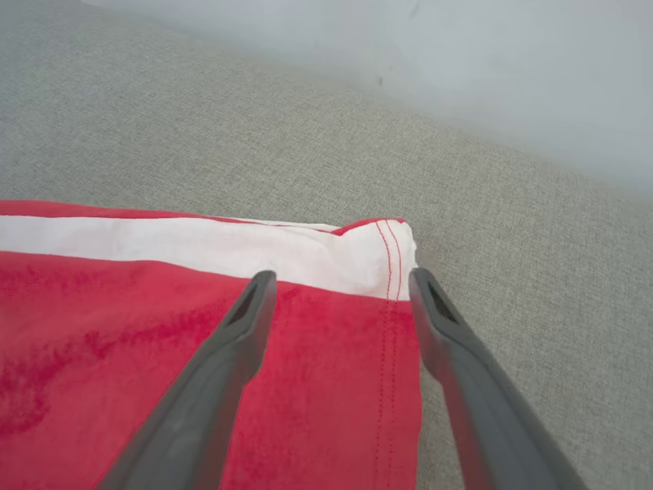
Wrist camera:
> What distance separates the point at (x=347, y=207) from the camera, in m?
0.211 m
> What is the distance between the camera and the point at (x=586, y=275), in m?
0.180 m
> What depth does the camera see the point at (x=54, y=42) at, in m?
0.331 m
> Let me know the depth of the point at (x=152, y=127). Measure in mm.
256 mm
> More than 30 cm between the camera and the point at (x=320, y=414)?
no
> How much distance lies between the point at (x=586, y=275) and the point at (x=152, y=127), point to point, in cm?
30.4 cm
